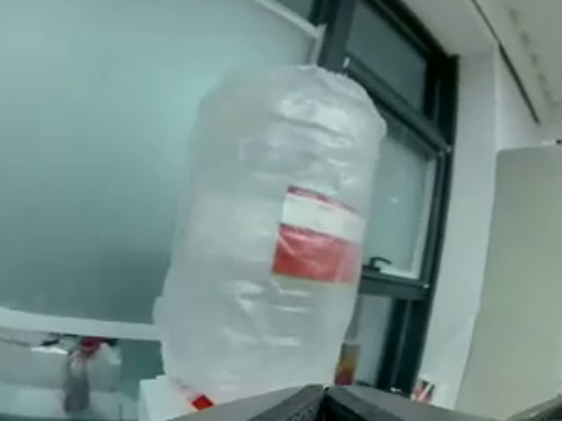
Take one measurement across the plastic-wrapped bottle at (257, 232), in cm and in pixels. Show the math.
Actual span ≈ 22.5 cm
Edge pixels: (181, 217), (359, 254)
Span in pixels = √((359 - 181)² + (254 - 217)²) = 182 px
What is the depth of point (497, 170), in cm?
124.9
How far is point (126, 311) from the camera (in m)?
0.696
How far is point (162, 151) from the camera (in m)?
0.727
